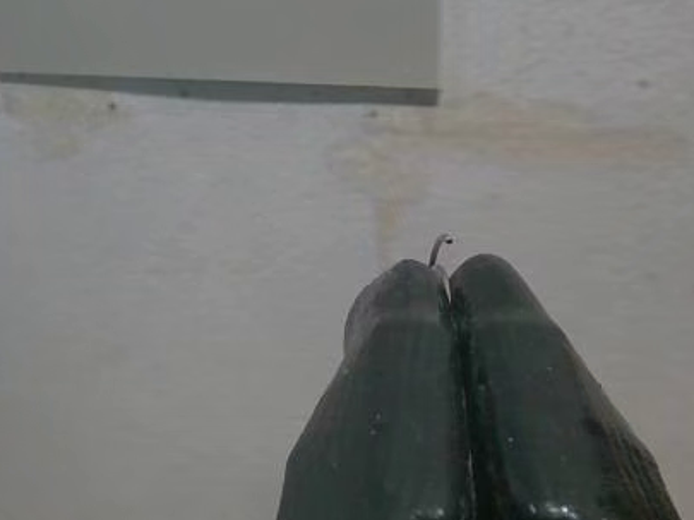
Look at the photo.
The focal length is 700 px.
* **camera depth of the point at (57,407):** 0.57 meters
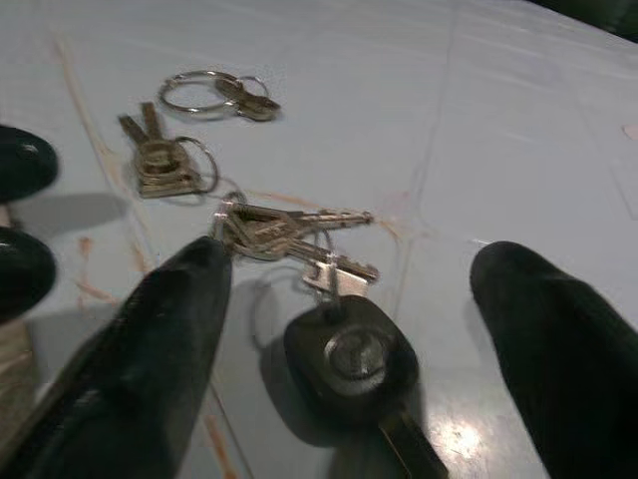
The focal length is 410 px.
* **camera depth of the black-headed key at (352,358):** 0.10 meters
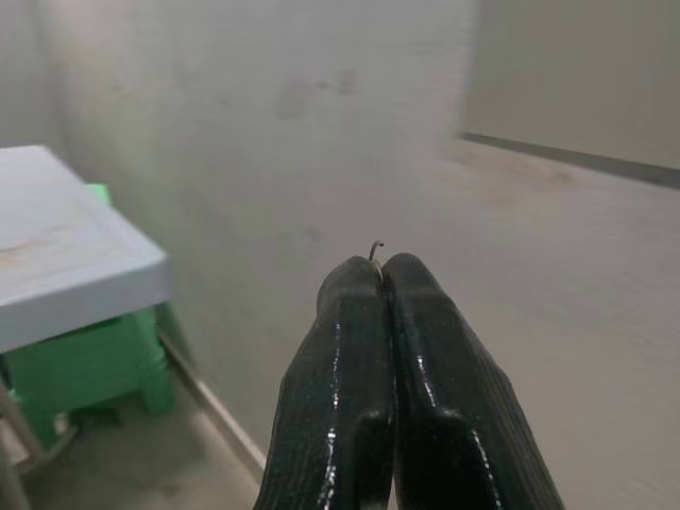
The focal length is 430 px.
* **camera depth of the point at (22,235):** 0.46 meters
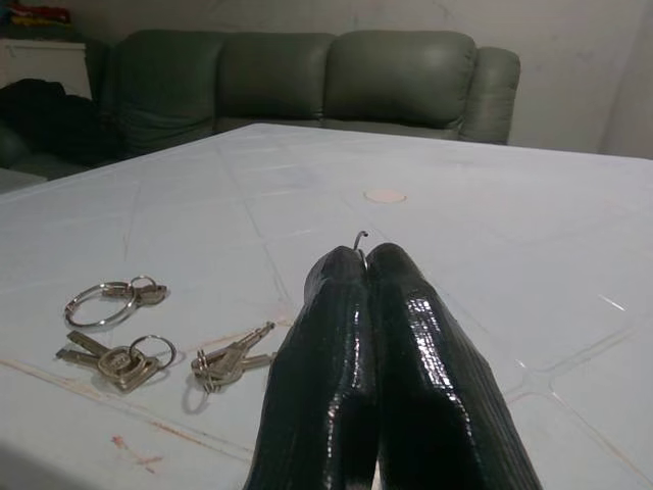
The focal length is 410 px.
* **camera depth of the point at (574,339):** 0.25 meters
